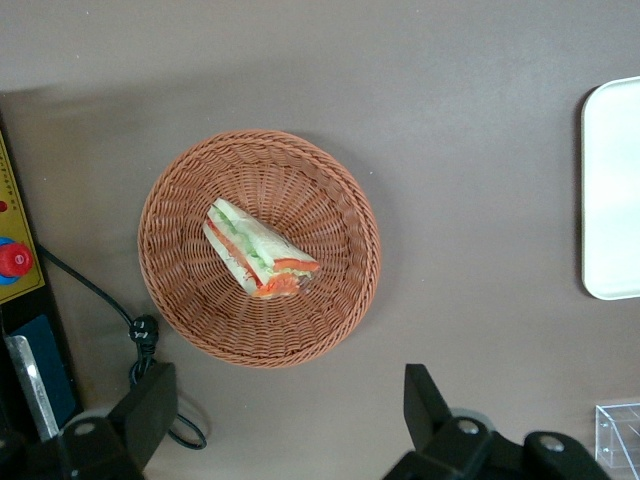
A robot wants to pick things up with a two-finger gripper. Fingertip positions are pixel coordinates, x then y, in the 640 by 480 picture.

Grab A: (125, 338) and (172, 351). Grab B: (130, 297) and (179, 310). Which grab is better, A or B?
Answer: A

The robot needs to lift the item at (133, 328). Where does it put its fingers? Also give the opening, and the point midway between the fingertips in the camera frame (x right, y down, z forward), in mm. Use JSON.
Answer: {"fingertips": [[133, 344], [163, 351]], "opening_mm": 44, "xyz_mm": [-250, 147, 553]}

